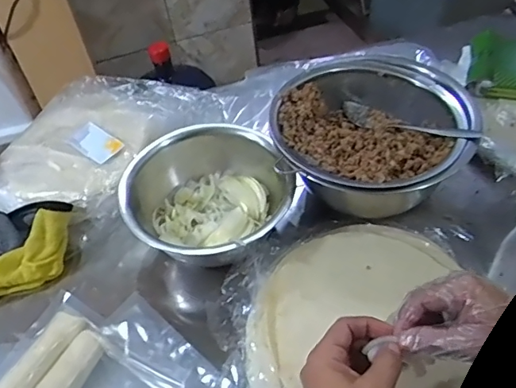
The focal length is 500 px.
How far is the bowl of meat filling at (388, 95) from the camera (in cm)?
58.1
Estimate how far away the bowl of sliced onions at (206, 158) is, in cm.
57.2
